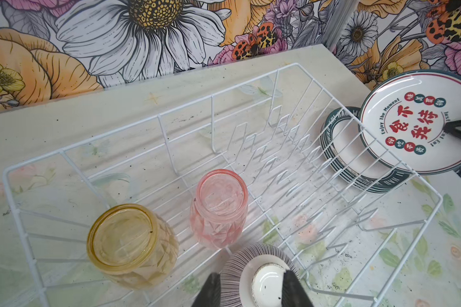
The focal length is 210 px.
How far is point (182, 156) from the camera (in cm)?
38.4
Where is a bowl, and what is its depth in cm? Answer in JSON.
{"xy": [258, 303], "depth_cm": 22.3}
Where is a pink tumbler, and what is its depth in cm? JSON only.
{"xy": [218, 209], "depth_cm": 23.2}
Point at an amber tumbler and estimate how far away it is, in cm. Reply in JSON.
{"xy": [130, 244], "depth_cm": 19.9}
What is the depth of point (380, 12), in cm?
59.2
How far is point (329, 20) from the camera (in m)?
0.680
